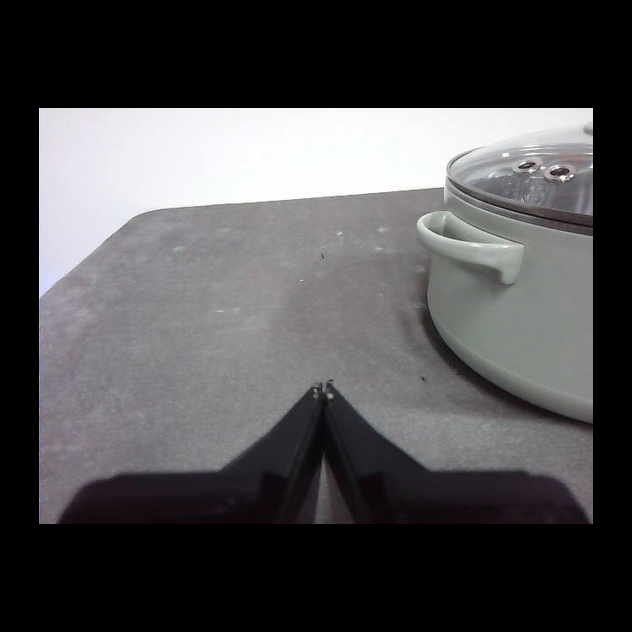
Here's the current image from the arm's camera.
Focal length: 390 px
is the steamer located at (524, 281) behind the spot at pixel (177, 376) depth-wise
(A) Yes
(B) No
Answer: B
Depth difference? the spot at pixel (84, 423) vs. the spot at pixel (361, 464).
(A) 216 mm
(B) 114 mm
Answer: A
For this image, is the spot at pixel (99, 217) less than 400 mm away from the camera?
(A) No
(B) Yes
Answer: A
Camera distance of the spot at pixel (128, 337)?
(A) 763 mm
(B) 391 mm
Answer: B
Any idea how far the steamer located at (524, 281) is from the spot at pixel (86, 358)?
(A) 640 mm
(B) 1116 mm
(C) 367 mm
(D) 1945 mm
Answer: C
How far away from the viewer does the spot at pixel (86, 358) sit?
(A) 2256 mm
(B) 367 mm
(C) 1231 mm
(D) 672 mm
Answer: B
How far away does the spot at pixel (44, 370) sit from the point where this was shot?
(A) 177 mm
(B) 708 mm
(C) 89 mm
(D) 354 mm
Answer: D
